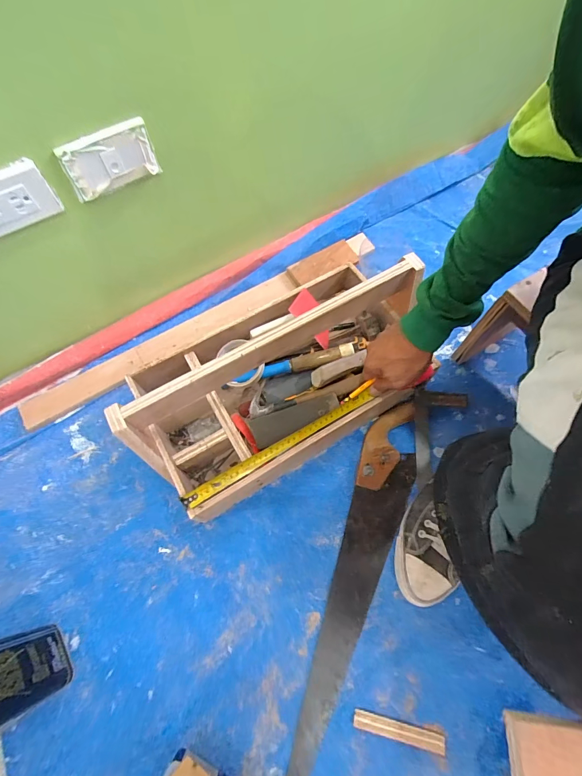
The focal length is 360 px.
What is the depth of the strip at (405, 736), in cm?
48.4
